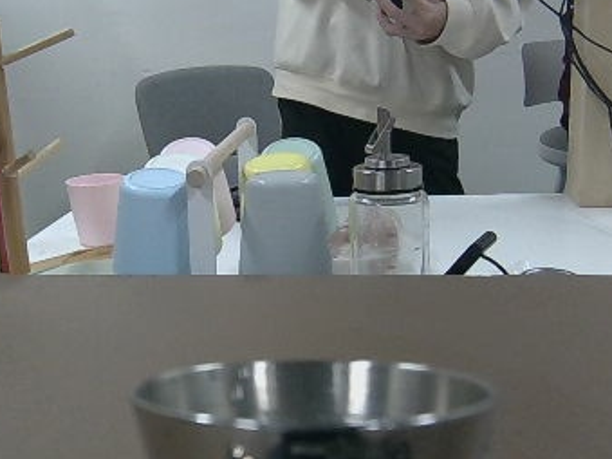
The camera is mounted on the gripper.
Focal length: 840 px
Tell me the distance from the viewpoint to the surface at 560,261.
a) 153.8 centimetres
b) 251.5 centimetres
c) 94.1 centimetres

c

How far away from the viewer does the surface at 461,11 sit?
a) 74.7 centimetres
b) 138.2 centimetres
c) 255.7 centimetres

b

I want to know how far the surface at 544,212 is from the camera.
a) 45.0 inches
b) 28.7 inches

a

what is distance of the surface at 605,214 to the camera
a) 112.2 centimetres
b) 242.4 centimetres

a

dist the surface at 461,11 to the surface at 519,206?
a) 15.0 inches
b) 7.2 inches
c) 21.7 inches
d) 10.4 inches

a

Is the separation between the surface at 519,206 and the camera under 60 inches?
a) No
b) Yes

b

